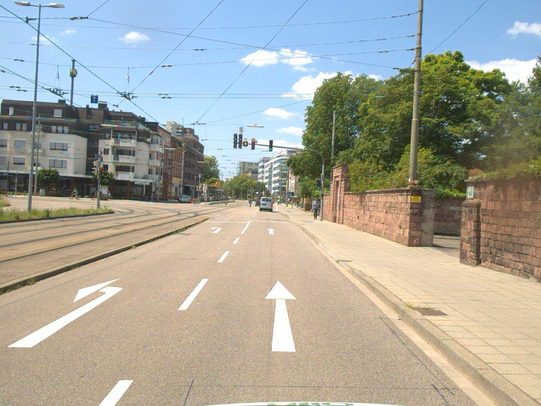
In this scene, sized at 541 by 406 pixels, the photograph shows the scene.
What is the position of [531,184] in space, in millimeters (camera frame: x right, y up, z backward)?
(5215, 355, -10796)

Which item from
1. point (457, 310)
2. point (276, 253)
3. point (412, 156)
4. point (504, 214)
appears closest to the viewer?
point (457, 310)

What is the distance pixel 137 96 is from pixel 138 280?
616 inches

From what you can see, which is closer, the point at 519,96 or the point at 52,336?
the point at 52,336

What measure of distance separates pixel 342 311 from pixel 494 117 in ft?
131

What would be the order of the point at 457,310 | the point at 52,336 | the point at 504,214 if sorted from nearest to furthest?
the point at 52,336 → the point at 457,310 → the point at 504,214

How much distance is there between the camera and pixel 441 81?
139ft

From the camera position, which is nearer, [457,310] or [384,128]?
[457,310]

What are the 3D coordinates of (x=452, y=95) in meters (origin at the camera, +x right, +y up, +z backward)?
(14.06, 7.85, -41.73)

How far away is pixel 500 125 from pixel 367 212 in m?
28.2

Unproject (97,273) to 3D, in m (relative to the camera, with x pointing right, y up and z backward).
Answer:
(-3.54, -1.38, -11.25)

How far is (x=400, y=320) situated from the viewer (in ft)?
23.3

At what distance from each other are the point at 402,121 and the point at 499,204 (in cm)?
2856

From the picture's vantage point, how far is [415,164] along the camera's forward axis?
23591 millimetres

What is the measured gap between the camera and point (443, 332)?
5905 millimetres

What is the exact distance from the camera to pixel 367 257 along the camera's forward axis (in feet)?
48.7

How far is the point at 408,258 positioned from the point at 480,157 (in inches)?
1153

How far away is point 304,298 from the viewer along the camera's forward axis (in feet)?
28.3

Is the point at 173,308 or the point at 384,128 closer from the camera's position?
the point at 173,308

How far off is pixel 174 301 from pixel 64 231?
14400mm

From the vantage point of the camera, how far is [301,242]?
20143 mm

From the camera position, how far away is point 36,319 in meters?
7.00

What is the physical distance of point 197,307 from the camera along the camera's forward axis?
25.4 feet
